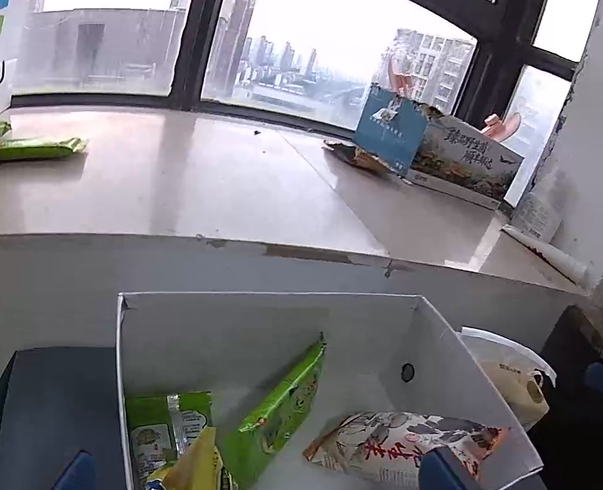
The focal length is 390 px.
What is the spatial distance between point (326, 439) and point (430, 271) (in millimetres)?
233

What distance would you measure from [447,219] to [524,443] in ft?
1.433

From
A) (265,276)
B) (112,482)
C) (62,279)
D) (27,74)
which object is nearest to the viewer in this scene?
(112,482)

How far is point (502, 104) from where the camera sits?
3.093ft

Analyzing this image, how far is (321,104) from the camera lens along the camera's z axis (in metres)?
0.911

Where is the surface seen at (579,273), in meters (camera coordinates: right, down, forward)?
(0.565, 0.020, 0.651)

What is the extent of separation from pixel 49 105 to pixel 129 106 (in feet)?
0.553

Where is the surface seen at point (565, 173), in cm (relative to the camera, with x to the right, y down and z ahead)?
(58.8, -19.7, 72.7)

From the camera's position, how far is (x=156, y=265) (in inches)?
12.88

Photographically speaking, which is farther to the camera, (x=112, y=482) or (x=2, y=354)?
(x=2, y=354)

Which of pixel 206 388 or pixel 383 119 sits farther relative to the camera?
pixel 383 119

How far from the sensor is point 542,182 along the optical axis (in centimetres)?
75.4

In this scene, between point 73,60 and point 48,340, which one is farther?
point 73,60

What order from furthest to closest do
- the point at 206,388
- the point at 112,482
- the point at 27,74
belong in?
the point at 27,74, the point at 206,388, the point at 112,482

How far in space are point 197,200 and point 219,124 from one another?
38.2 cm

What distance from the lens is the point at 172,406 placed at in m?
0.301

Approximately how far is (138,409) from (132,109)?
2.024 feet

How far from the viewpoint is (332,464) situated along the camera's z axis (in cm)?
30.4

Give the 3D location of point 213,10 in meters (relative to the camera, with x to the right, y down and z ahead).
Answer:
(-0.159, -0.496, 0.689)

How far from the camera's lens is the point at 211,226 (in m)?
0.355

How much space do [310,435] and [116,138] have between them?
479 millimetres

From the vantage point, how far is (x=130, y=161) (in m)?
0.451

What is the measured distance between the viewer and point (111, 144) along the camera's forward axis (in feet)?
1.622
